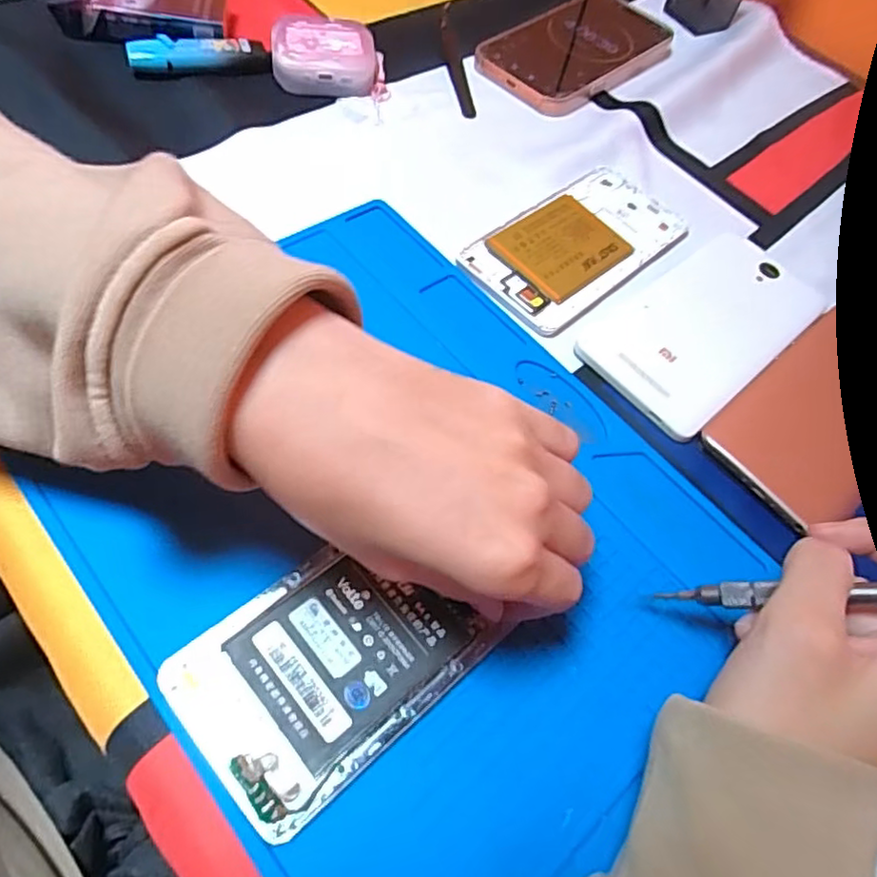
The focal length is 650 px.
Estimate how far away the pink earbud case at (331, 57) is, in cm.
42.0
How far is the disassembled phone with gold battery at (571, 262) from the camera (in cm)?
37.3
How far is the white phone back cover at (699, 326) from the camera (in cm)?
35.1
